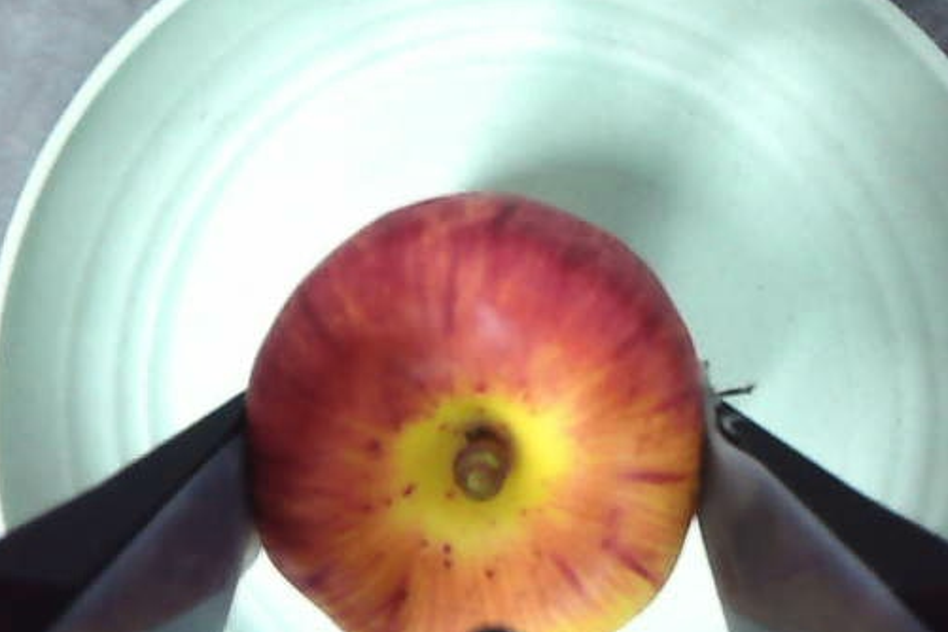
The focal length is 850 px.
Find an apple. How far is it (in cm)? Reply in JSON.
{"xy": [475, 385], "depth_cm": 10.5}
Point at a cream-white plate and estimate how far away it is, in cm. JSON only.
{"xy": [606, 44], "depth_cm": 17.6}
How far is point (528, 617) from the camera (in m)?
0.107
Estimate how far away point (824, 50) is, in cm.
15.9
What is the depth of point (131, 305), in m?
0.180
